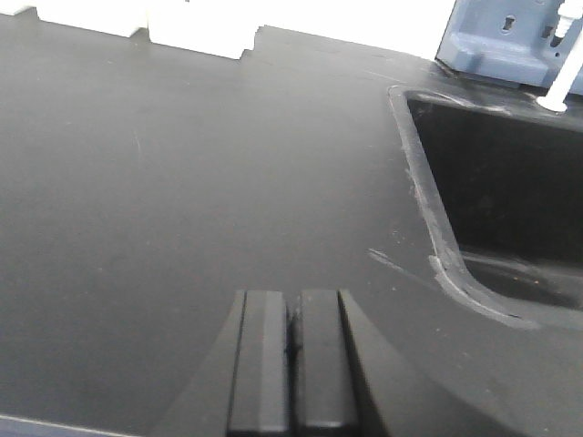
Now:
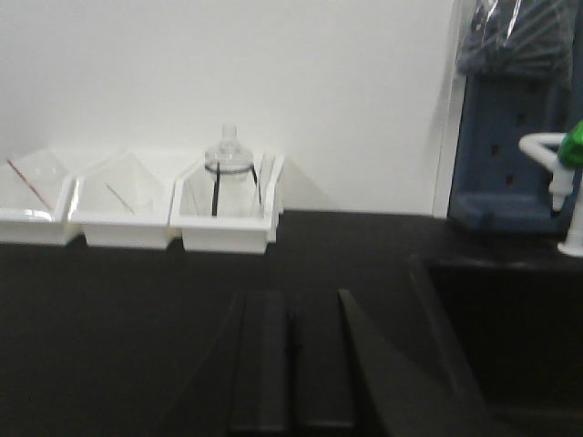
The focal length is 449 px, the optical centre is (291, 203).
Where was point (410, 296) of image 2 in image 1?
[387, 118]
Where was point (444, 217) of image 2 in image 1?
[431, 59]
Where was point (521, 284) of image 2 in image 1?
[494, 129]
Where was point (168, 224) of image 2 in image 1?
[132, 2]
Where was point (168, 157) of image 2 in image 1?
out of view
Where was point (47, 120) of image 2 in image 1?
out of view
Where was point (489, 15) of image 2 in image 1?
out of view
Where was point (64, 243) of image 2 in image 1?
[12, 13]
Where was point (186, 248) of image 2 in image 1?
[152, 39]
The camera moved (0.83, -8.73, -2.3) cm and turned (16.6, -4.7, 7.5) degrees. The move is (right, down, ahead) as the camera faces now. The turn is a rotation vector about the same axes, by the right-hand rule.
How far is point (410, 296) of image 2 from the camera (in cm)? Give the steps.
Same point in image 1: (387, 118)
Lens distortion: small
With the camera's turn undone = (387, 118) rotated by (-16.6, 4.7, -7.5) degrees = (421, 234)
Parallax in y = 234 − 296 = -62 px
Pixels from centre = 234 − 203 = 31 px
Depth = (focal length × move down − pixels from centre × move ahead) / parallax = (449 × (-8.73) − 31 × (-2.3)) / (-62) = (-3919.77 − (-71.3)) / (-62) = -3848.47 / (-62) = 62.1 cm
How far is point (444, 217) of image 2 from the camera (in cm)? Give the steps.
Same point in image 1: (431, 59)
Lens distortion: small
With the camera's turn undone = (431, 59) rotated by (-16.6, 4.7, -7.5) degrees = (452, 173)
Parallax in y = 173 − 217 = -44 px
Pixels from centre = 173 − 203 = -30 px
Depth = (focal length × move down − pixels from centre × move ahead) / parallax = (449 × (-8.73) − (-30) × (-2.3)) / (-44) = (-3919.77 − 69) / (-44) = -3988.77 / (-44) = 90.7 cm
